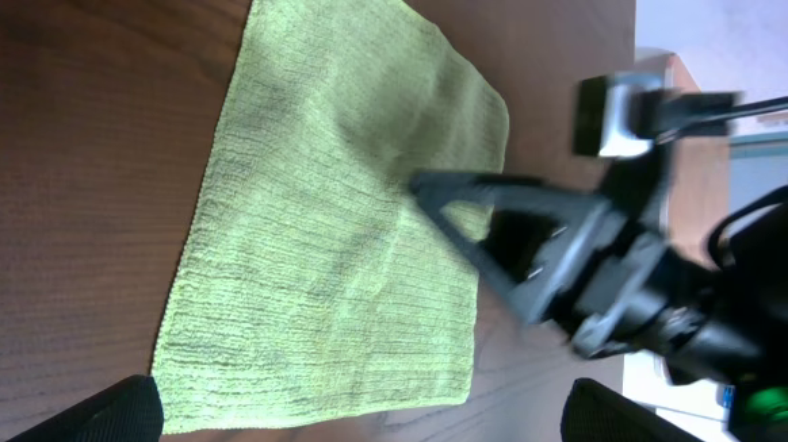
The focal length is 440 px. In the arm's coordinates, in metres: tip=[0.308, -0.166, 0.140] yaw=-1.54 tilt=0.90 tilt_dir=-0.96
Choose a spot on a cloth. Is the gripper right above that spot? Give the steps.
Cloth: pixel (320, 316)
Going straight down, the gripper lands at: (112, 312)
Error right in the image: about 0.127 m
Error up in the image: about -0.017 m
Image right, in the arm's axes = (cos(yaw), sin(yaw)) = (cos(-1.54), sin(-1.54)) = (0.031, -1.000)
Image up, in the arm's axes = (-sin(yaw), cos(yaw)) = (1.000, 0.031)
Move = error right * image right + error up * image up = 0.127 * (0.031, -1.000) + (-0.017) * (1.000, 0.031) = (-0.013, -0.128) m
New position = tip + move = (0.308, -0.166) + (-0.013, -0.128) = (0.295, -0.294) m
Length of the move = sqrt((-0.013)^2 + (-0.128)^2) = 0.129 m
Lined up (within 0.02 m)? 0.129 >= 0.02, so no
